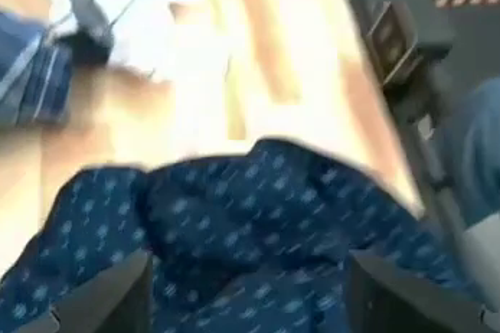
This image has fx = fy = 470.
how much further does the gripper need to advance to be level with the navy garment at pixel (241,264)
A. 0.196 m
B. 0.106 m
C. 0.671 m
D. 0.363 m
B
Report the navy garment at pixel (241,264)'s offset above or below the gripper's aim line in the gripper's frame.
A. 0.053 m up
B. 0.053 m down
B
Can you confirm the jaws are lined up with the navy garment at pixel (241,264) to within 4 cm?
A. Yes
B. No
B
